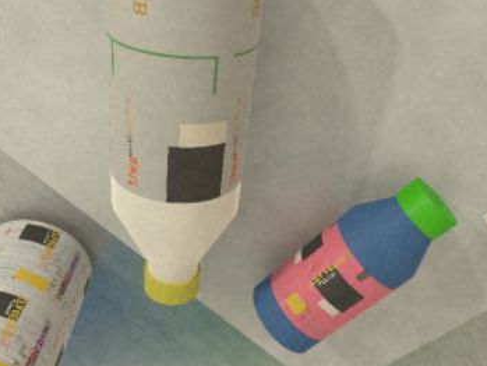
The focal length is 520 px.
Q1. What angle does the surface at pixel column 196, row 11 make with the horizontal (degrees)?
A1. 12 deg

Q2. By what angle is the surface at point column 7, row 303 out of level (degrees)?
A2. 90 deg

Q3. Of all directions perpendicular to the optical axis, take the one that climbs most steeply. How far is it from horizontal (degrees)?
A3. 31 deg

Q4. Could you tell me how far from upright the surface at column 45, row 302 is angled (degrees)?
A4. 0 deg

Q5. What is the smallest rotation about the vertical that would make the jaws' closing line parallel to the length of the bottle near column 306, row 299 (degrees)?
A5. 49 deg

